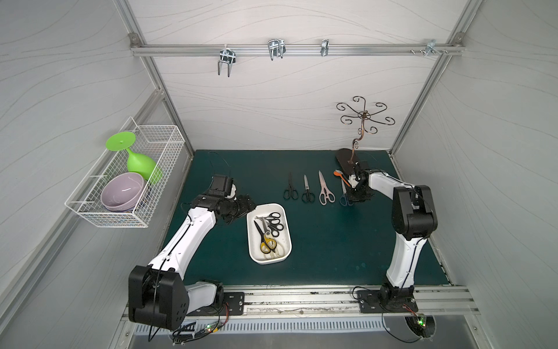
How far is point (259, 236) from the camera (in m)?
0.908
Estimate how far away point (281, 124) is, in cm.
114.3
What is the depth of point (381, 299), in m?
0.733
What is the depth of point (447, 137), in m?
0.871
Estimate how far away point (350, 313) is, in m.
0.747
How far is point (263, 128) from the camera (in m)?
1.140
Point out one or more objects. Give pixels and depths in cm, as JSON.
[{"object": "pink scissors", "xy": [326, 195], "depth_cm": 104.5}, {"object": "black handled steel scissors", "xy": [308, 196], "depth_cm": 103.3}, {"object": "large black scissors", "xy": [291, 192], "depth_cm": 106.1}, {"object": "brown metal hook stand", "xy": [349, 159], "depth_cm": 116.2}]
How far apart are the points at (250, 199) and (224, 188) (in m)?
0.126
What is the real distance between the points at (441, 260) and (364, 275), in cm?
35.3
